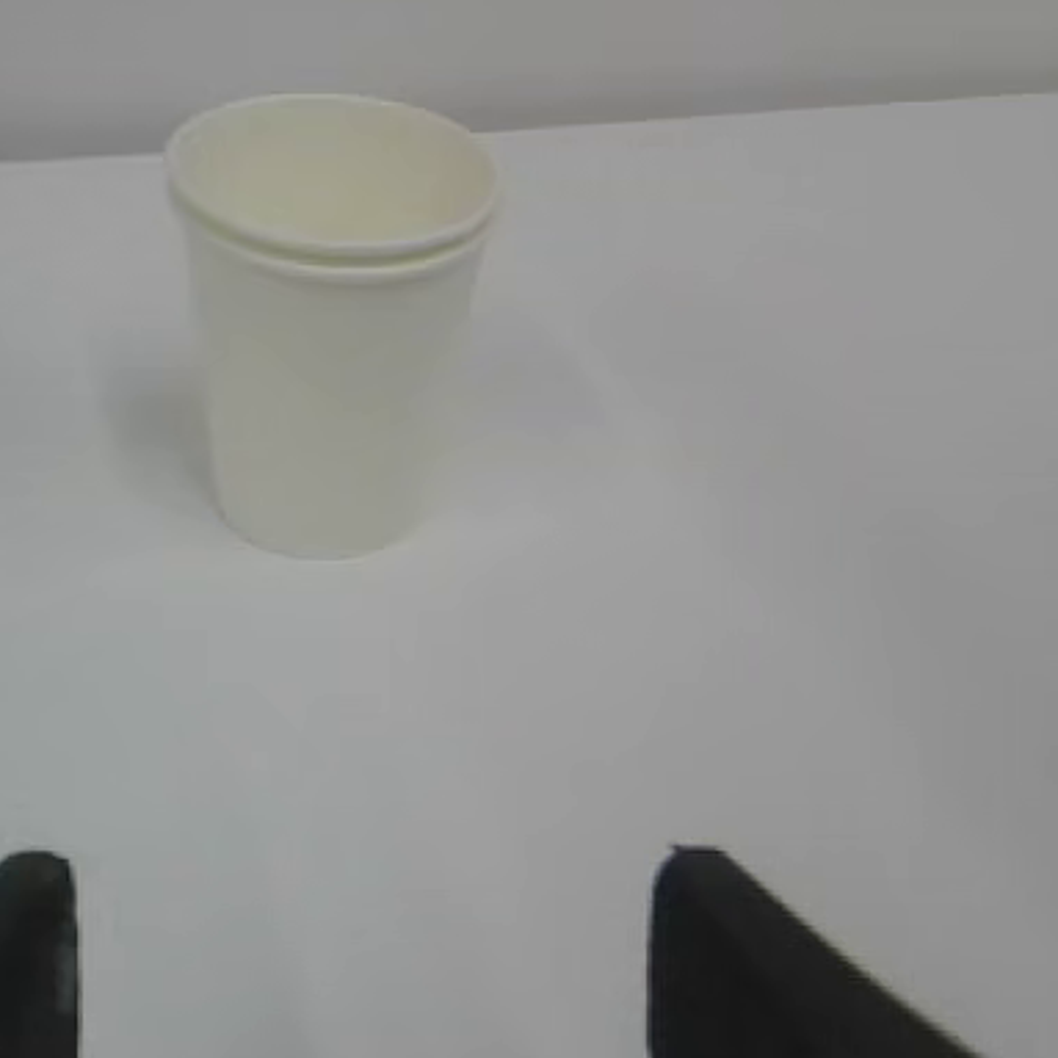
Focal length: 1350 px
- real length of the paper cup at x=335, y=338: 0.106 meters
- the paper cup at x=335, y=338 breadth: 0.057 meters
